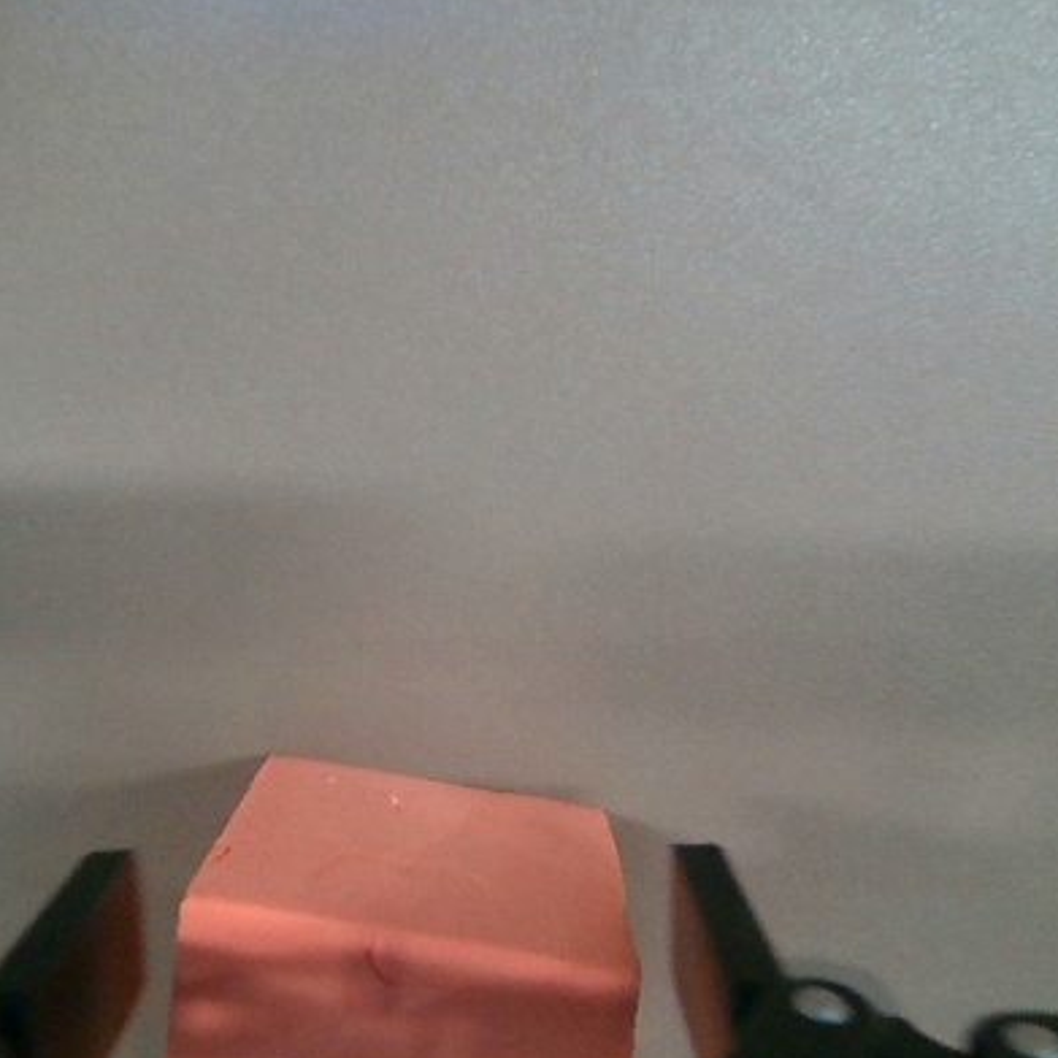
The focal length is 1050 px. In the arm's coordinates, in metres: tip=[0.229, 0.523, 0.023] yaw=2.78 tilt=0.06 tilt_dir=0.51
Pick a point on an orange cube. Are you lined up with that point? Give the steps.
Orange cube: pixel (412, 924)
Spot straight below the gripper: (408, 872)
Gap right in the picture: about 0.003 m
Gap up in the picture: about 0.006 m, ignoring height (the point only appears below the landing spot because of the viewpoint)
Picture right, in the arm's axes = (cos(yaw), sin(yaw)) = (cos(2.78), sin(2.78)) = (-0.935, 0.354)
Picture up, in the arm's axes = (-sin(yaw), cos(yaw)) = (-0.354, -0.935)
Move = gap right * picture right + gap up * picture up = 0.003 * (-0.935, 0.354) + 0.006 * (-0.354, -0.935) = (-0.005, -0.005) m
Target = tip + move = (0.229, 0.523) + (-0.005, -0.005) = (0.224, 0.518) m
Distance to move = sqrt((-0.005)^2 + (-0.005)^2) = 0.007 m
Lined up (within 0.02 m)? 0.007 < 0.02, so yes
